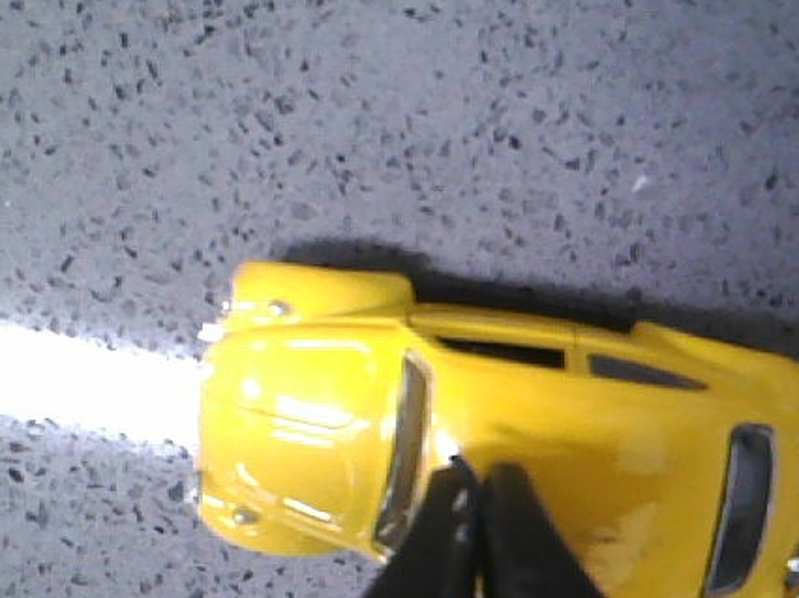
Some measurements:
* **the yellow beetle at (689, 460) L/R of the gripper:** Right
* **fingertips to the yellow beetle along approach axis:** 14 mm
